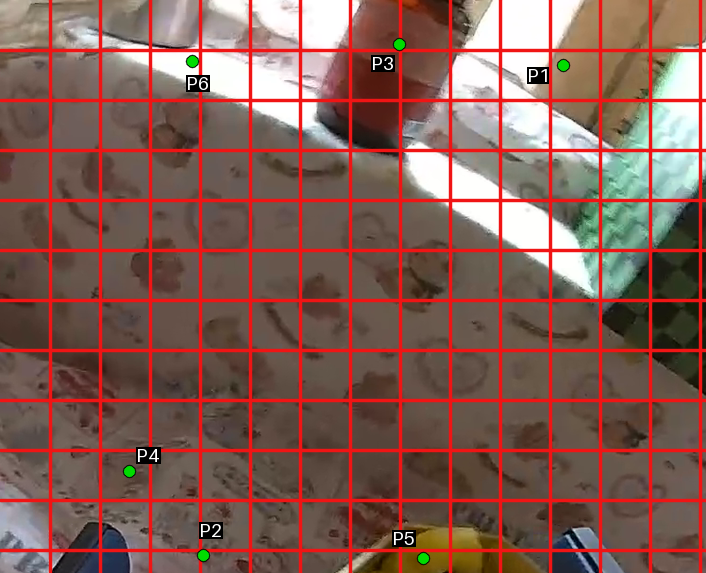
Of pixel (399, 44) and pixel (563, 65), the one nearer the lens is pixel (399, 44).
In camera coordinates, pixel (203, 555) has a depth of two hundred twelve millimetres.
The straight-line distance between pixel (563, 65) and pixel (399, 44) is one hundred sixty-seven millimetres.
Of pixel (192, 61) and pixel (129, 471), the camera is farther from pixel (192, 61).
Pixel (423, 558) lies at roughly two hundred twenty-two millimetres from the camera.
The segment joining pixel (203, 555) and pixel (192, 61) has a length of two hundred forty-three millimetres.
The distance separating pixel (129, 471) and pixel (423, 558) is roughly one hundred thirty-eight millimetres.
